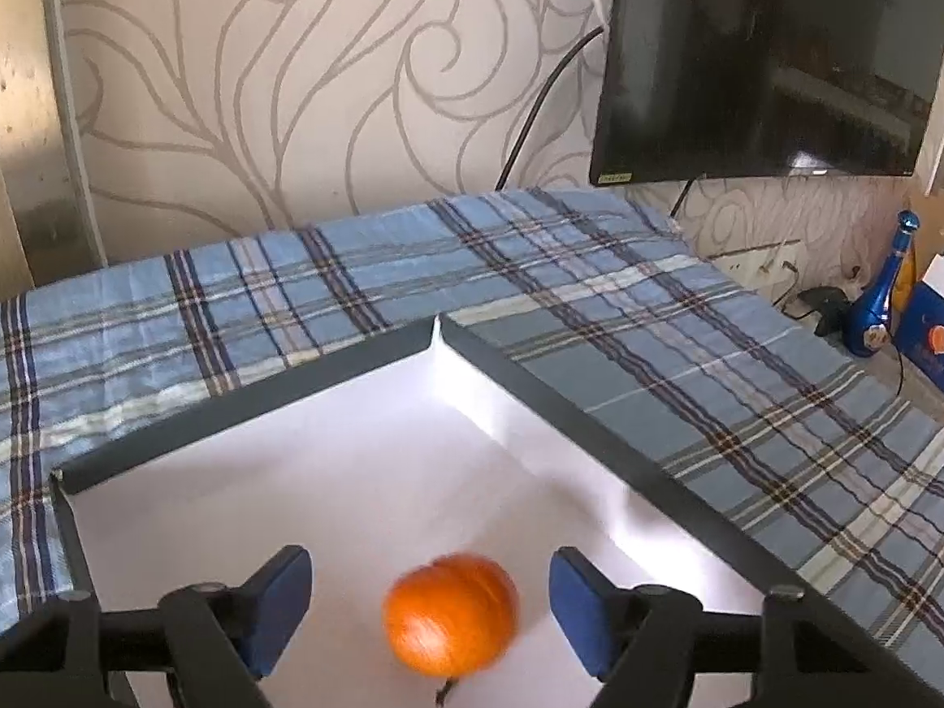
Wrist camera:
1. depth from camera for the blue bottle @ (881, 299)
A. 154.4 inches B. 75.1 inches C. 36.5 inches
C
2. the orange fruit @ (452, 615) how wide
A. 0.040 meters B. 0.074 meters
A
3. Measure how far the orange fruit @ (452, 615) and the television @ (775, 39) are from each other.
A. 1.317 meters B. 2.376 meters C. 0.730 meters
C
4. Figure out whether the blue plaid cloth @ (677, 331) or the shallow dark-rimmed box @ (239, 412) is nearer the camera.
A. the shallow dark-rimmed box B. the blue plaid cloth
A
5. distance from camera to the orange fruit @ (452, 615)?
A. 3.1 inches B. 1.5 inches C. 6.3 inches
C
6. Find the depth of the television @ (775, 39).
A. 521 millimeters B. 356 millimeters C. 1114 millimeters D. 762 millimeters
A
